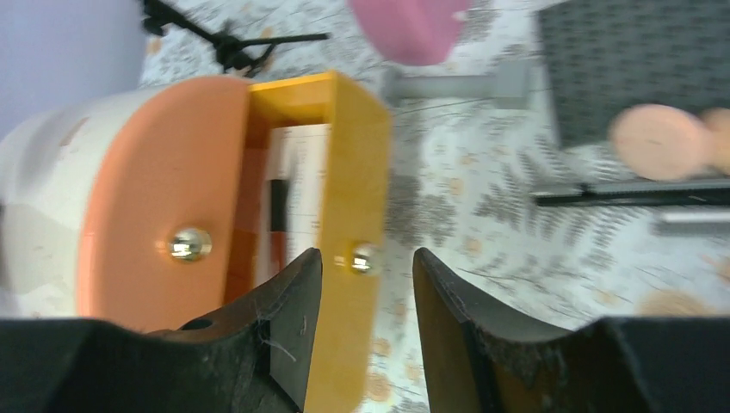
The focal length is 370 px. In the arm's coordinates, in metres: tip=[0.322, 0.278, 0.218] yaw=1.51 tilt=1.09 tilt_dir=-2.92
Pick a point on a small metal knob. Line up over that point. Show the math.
Small metal knob: pixel (365, 259)
Where the gripper would land: (481, 260)
Offset right in the picture ≈ -0.041 m
Offset up in the picture ≈ 0.000 m
Picture right, in the arm's axes = (cos(yaw), sin(yaw)) = (cos(1.51), sin(1.51)) = (0.061, 0.998)
Picture up, in the arm's axes = (-sin(yaw), cos(yaw)) = (-0.998, 0.061)
Move = offset right × picture right + offset up × picture up = -0.041 × (0.061, 0.998) + 0.000 × (-0.998, 0.061) = (-0.003, -0.041) m
Target = tip + move = (0.322, 0.278) + (-0.003, -0.041) = (0.319, 0.237) m
Distance to move = √((-0.003)² + (-0.041)²) = 0.041 m
Lined up before moving (within 0.02 m)? 0.041 ≥ 0.02, so no
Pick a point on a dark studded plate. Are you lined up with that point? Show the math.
Dark studded plate: pixel (628, 60)
Where the gripper would land: (481, 260)
Offset right in the picture ≈ 0.123 m
Offset up in the picture ≈ 0.154 m
Picture right, in the arm's axes = (cos(yaw), sin(yaw)) = (cos(1.51), sin(1.51)) = (0.061, 0.998)
Picture up, in the arm's axes = (-sin(yaw), cos(yaw)) = (-0.998, 0.061)
Move = offset right × picture right + offset up × picture up = 0.123 × (0.061, 0.998) + 0.154 × (-0.998, 0.061) = (-0.146, 0.132) m
Target = tip + move = (0.322, 0.278) + (-0.146, 0.132) = (0.176, 0.410) m
Distance to move = √((-0.146)² + 0.132²) = 0.197 m
Lined up (within 0.02 m)? 0.197 ≥ 0.02, so no
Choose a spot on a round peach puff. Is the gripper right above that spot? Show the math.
Round peach puff: pixel (658, 142)
Where the gripper would land: (481, 260)
Offset right in the picture ≈ 0.130 m
Offset up in the picture ≈ 0.078 m
Picture right, in the arm's axes = (cos(yaw), sin(yaw)) = (cos(1.51), sin(1.51)) = (0.061, 0.998)
Picture up, in the arm's axes = (-sin(yaw), cos(yaw)) = (-0.998, 0.061)
Move = offset right × picture right + offset up × picture up = 0.130 × (0.061, 0.998) + 0.078 × (-0.998, 0.061) = (-0.070, 0.134) m
Target = tip + move = (0.322, 0.278) + (-0.070, 0.134) = (0.252, 0.412) m
Distance to move = √((-0.070)² + 0.134²) = 0.151 m
Lined up (within 0.02 m)? 0.151 ≥ 0.02, so no
